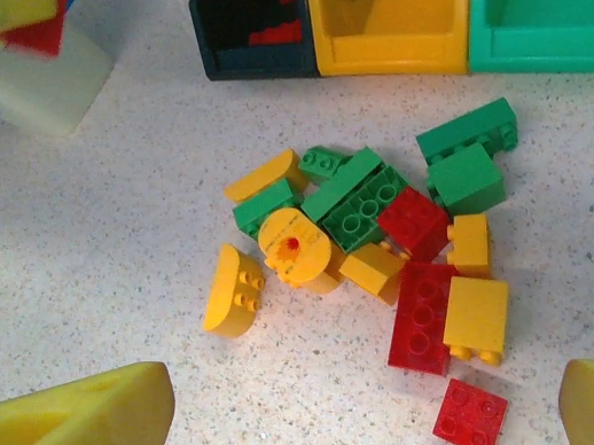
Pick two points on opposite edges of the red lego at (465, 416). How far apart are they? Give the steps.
Real span ~ 3.1 cm
Endpoints: (440, 408), (500, 429)
Span in pixels = sqrt((500 - 440)**2 + (429 - 408)**2) = 64 px
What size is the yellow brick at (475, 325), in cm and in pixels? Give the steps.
Real span ~ 4.1 cm
Endpoints: (472, 355), (480, 280)
Span in pixels = sqrt((480 - 472)**2 + (355 - 280)**2) = 75 px
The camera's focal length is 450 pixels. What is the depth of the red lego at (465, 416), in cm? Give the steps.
Depth = focal length * real span / span in pixels = 450 * 3.1 / 64 = 21.8 cm
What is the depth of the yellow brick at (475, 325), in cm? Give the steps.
Depth = focal length * real span / span in pixels = 450 * 4.1 / 75 = 24.6 cm
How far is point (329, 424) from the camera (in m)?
0.278
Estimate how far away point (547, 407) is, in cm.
24.1
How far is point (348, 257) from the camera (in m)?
0.286
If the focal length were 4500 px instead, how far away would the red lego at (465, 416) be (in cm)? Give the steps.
Depth = focal length * real span / span in pixels = 4500 * 3.1 / 64 = 218.0 cm
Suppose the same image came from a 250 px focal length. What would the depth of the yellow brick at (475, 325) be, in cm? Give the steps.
Depth = focal length * real span / span in pixels = 250 * 4.1 / 75 = 13.7 cm
